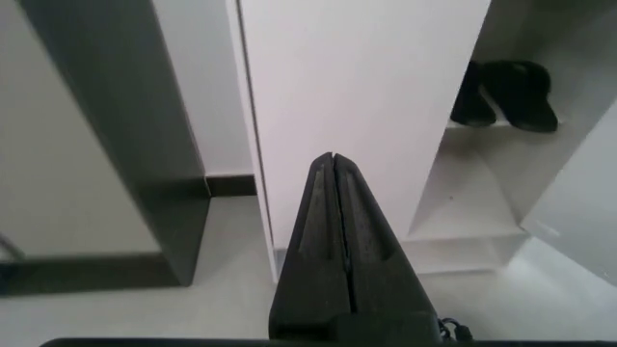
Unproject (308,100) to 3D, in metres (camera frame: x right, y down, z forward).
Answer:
(0.000, -0.085, 0.350)

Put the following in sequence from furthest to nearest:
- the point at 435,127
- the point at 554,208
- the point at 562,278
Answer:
the point at 562,278 → the point at 554,208 → the point at 435,127

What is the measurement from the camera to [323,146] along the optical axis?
0.396 metres

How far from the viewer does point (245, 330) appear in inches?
22.17

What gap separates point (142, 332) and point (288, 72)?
53.6 centimetres

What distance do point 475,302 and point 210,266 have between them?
0.536 m

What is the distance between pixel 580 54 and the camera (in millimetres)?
435

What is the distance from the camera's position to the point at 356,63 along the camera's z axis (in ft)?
1.059

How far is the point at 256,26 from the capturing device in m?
0.293

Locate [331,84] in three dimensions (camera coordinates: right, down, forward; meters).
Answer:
(0.025, -0.100, 0.338)

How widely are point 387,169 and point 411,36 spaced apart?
0.582ft

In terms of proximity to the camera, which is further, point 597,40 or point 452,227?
point 452,227

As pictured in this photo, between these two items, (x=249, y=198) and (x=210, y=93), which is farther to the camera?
(x=249, y=198)

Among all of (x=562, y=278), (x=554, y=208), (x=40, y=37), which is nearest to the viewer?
(x=40, y=37)

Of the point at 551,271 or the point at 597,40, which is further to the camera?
the point at 551,271

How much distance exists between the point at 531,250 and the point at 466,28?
588 millimetres

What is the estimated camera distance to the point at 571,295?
2.009 feet

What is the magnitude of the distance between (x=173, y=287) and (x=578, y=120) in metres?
0.740

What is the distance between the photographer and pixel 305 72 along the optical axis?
1.072ft

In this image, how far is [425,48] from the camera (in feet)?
1.041

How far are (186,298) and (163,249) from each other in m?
0.141

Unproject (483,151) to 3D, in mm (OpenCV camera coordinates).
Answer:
(383, -54, 676)

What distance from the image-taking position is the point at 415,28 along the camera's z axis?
0.303 meters
